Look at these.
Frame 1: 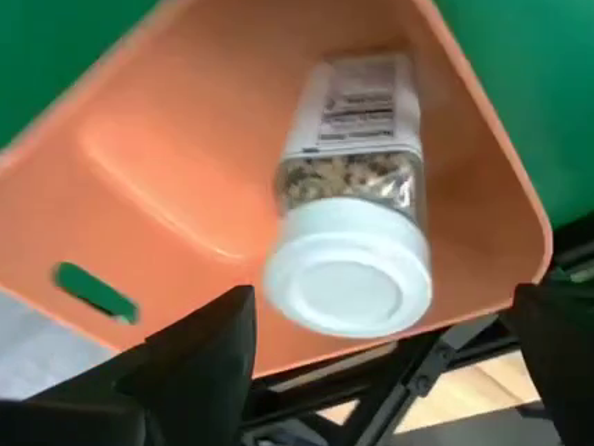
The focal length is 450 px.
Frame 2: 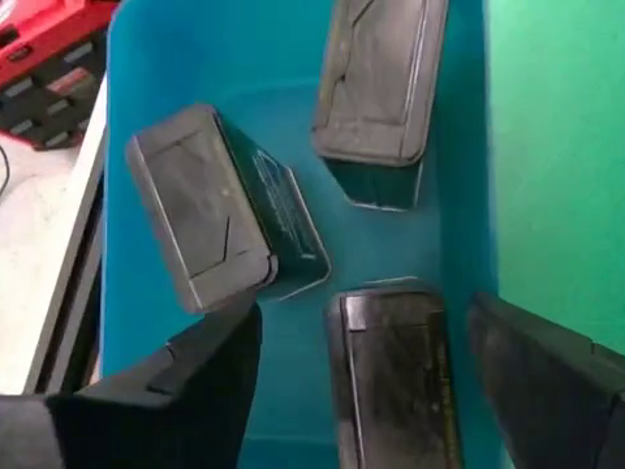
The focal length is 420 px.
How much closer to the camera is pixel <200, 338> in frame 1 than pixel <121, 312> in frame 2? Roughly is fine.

67 millimeters

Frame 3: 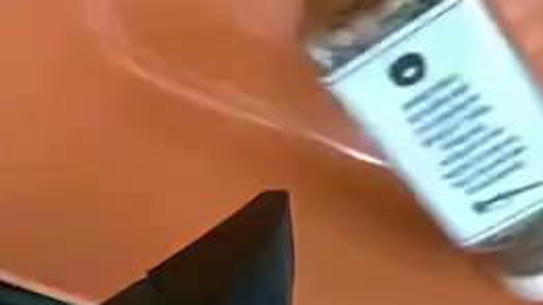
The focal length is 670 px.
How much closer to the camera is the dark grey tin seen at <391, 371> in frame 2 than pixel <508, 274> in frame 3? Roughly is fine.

85 millimeters

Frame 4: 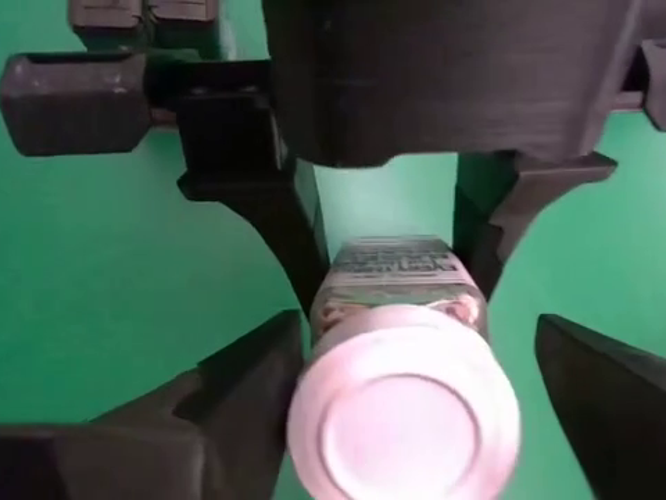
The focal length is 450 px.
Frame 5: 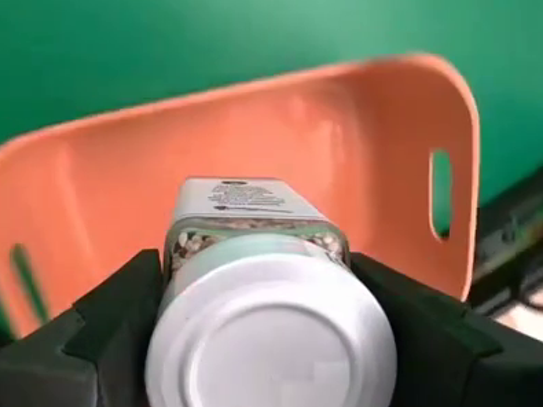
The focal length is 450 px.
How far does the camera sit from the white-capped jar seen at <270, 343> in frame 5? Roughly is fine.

75 millimeters

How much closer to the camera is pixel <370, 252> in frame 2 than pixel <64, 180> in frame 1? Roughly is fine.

35 millimeters

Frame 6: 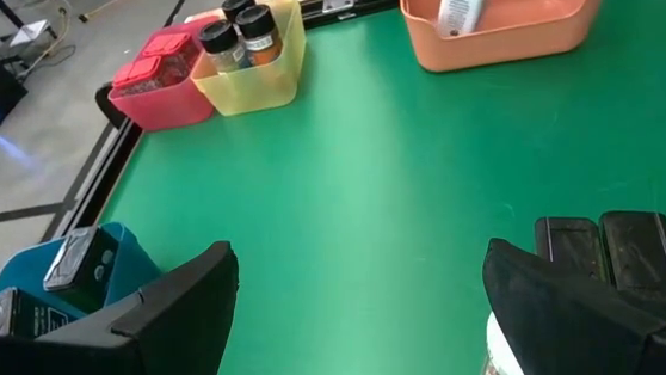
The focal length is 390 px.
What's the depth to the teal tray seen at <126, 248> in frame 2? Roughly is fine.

148 millimeters

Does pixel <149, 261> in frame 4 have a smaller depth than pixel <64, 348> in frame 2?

No

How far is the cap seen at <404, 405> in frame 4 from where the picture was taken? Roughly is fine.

74 millimeters

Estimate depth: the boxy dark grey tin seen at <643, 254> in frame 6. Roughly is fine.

197 millimeters

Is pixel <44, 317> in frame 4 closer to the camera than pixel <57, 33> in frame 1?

No

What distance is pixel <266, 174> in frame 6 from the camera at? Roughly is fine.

434 millimeters

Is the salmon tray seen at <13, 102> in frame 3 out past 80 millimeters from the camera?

Yes

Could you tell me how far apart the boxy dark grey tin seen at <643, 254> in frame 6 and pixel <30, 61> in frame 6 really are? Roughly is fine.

4264 millimeters

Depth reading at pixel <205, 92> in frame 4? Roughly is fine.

108 millimeters

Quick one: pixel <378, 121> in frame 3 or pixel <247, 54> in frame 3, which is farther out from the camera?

Pixel <247, 54> in frame 3

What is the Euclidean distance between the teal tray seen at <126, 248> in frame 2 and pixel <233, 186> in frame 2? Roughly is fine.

56 millimeters

